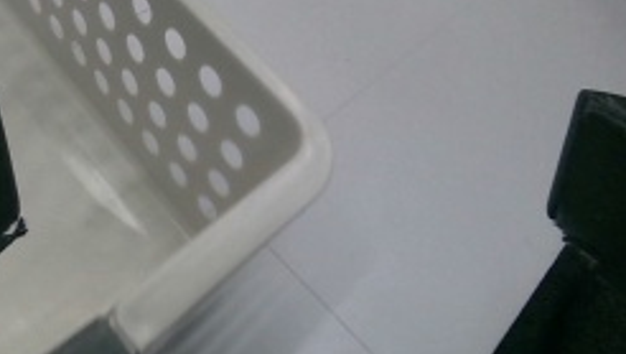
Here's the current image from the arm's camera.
> Can you estimate how far the surface at (408, 283) is from the surface at (62, 14)? I need it in centimetres.
16.1
> Is it the case that the surface at (62, 14) lies farther from the camera than the surface at (408, 283)?
No.
> Is the surface at (232, 281) in excess of 30 centimetres from the lens?
No.
> how far between the surface at (232, 281) and the surface at (212, 115)
I need it in centimetres.
6.8
> Along the viewing direction, how far away is the surface at (367, 42)? I need it in centimetres.
27.8
